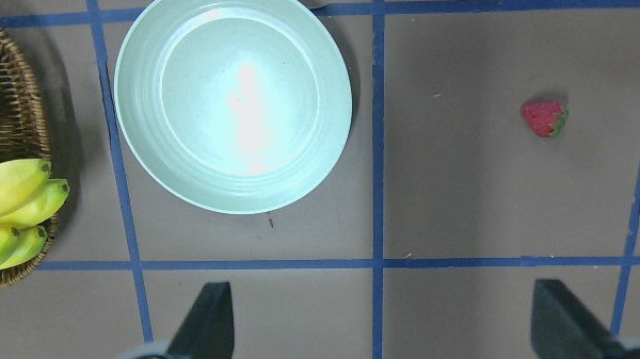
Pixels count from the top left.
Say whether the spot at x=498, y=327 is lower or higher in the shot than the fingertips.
In the shot, the spot at x=498, y=327 appears lower than the fingertips.
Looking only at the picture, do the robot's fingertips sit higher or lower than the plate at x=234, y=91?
The robot's fingertips are lower in the picture.
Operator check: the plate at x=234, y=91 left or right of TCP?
The plate at x=234, y=91? left.
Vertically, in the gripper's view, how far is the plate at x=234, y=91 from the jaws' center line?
Around 48 millimetres up, I think.
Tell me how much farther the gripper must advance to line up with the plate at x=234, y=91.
I'd say 282 millimetres.
